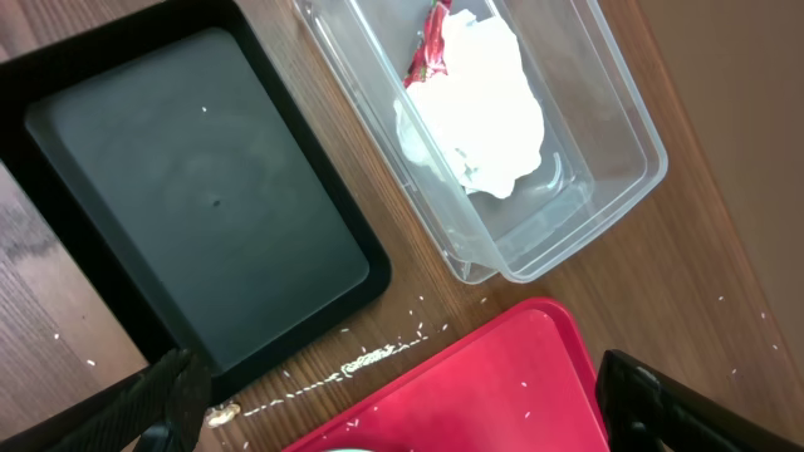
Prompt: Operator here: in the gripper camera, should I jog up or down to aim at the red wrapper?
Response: up

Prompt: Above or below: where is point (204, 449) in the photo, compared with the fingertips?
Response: below

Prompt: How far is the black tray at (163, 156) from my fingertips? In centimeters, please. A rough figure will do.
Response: approximately 31 centimetres

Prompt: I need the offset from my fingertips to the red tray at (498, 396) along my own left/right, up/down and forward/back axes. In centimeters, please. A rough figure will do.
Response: right: 10 centimetres, down: 26 centimetres, forward: 22 centimetres

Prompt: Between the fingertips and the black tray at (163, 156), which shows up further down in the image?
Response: the fingertips

